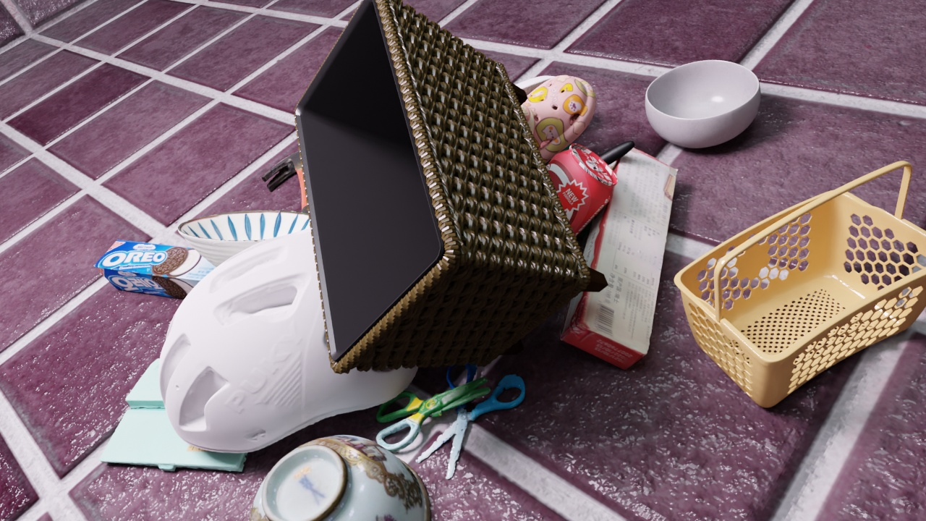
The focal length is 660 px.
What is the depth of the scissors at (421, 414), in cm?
64.3
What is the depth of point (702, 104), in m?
0.804
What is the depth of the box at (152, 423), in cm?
74.0
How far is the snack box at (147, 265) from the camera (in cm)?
91.6
